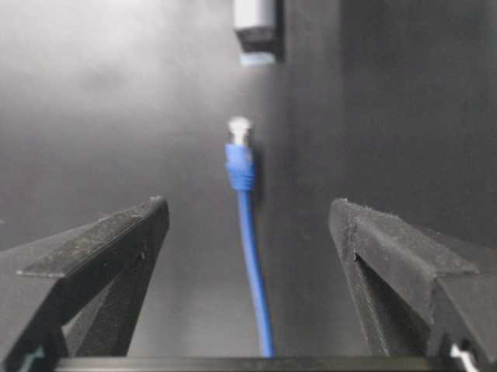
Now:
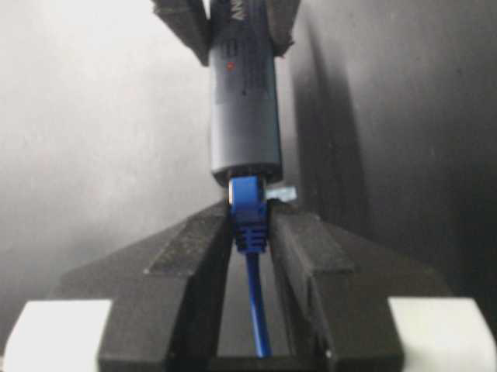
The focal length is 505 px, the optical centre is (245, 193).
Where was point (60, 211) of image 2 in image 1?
[77, 62]
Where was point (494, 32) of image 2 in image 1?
out of view
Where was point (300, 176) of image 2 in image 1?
[275, 59]
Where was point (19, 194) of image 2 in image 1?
[40, 42]
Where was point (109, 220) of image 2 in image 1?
[118, 74]
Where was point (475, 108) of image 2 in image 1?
[415, 25]
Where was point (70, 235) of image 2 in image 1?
[85, 82]
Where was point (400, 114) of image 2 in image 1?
[359, 21]
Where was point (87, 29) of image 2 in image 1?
out of view
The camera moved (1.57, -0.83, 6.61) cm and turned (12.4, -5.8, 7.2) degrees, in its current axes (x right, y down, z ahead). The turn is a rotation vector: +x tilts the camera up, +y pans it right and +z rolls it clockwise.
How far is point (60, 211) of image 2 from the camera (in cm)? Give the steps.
In image 1: (77, 62)
Lens distortion: small
With the camera's turn undone = (77, 62) rotated by (-12.4, 5.8, -7.2) degrees = (128, 194)
Disparity in x = 128 − 60 = 68 px
Pixels from centre = 128 − 245 = -117 px
Depth = (focal length × move right − pixels from centre × move ahead) ÷ disparity = (505 × 1.57 − (-117) × 6.61) ÷ 68 = (792.85 − (-773.37)) ÷ 68 = 1566.22 ÷ 68 = 23.0 cm
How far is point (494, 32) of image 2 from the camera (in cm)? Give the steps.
In image 1: out of view, so can't triangulate
Estimated depth ≈ 20.9 cm
